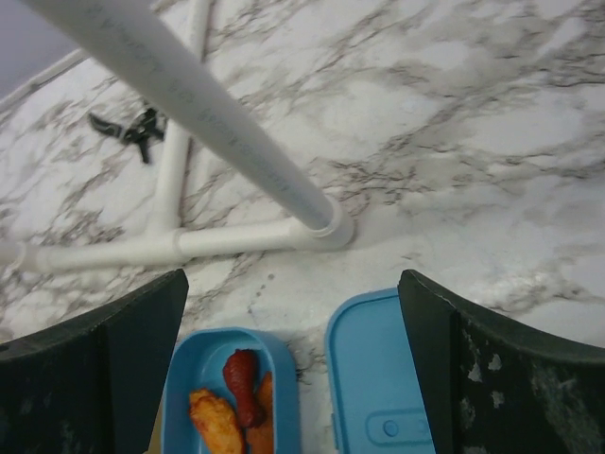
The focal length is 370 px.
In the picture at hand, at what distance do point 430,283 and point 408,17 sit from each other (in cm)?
32.3

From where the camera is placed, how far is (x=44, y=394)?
0.227 ft

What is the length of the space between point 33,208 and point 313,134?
43.3cm

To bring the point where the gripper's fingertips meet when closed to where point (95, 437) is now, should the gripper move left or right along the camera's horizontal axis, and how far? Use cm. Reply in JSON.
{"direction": "left", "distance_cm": 4.3}

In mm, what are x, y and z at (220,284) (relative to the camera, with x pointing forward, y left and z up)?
(353, 81, -52)

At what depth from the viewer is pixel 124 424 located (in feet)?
0.319

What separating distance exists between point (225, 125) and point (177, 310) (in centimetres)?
7.7

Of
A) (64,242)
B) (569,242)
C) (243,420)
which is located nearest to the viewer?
(569,242)

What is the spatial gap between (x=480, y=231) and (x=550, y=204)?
0.049 meters

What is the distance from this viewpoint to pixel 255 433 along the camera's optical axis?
27.6cm

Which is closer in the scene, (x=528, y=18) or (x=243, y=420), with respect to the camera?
(x=243, y=420)

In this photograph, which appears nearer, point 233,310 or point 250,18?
point 233,310

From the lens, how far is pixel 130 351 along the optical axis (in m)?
0.101

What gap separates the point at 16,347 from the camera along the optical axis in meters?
0.075

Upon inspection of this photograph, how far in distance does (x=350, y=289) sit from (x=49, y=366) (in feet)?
0.806

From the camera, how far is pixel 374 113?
336 mm

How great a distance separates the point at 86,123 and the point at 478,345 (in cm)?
59.9

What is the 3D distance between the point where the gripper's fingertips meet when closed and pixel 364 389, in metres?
0.160

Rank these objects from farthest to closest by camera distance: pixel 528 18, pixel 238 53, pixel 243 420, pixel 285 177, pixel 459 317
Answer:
pixel 238 53 → pixel 528 18 → pixel 243 420 → pixel 285 177 → pixel 459 317

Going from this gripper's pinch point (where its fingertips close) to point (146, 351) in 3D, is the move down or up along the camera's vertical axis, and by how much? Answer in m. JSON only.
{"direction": "down", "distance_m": 0.017}

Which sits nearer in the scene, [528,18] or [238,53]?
[528,18]

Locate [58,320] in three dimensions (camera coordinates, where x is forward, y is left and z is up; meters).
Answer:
(0.434, 0.293, -0.107)

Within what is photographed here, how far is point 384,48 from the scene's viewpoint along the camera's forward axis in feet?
1.156

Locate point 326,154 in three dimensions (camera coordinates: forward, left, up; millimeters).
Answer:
(345, -20, 70)

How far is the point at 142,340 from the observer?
0.356 feet

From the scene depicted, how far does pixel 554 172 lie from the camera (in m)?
0.262

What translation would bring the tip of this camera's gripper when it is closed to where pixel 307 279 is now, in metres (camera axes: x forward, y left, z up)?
(0.168, -0.008, -0.023)
